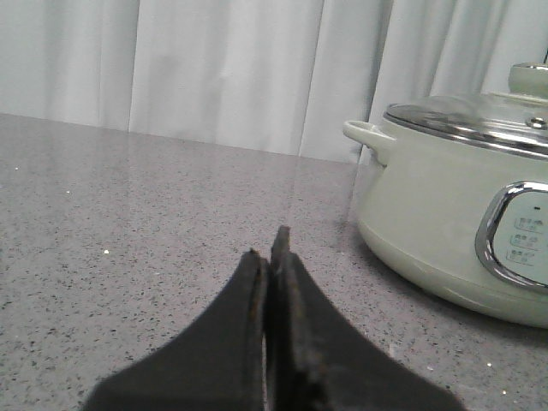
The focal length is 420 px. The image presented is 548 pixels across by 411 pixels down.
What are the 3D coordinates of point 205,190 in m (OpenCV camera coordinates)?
(-0.086, 0.005, 0.523)

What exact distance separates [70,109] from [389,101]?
22.68 inches

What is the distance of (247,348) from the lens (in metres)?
0.071

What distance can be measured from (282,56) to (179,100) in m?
0.201

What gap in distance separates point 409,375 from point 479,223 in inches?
10.29

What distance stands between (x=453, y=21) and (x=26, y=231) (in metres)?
0.696

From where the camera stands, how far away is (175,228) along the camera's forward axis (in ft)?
1.328

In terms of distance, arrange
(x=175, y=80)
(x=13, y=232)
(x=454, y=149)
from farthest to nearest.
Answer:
1. (x=175, y=80)
2. (x=13, y=232)
3. (x=454, y=149)

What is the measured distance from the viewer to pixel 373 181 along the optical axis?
1.242 ft

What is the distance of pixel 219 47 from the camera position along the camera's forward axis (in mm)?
739

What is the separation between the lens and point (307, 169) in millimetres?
705

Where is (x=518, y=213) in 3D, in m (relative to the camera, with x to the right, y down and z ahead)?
(0.160, 0.018, 0.279)

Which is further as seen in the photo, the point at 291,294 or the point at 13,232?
the point at 13,232

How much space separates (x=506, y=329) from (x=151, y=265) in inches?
10.80

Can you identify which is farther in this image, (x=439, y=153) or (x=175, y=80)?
(x=175, y=80)

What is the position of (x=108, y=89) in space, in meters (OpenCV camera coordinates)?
(-0.296, -0.173, 0.751)

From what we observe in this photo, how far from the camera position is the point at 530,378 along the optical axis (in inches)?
10.42

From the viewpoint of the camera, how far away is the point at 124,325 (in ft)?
0.847

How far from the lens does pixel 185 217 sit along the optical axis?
43.1cm

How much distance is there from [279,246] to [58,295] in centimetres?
21.2

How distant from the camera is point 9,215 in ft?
1.252

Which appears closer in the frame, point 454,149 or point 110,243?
point 454,149

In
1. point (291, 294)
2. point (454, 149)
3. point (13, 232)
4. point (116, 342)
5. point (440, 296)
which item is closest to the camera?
point (291, 294)
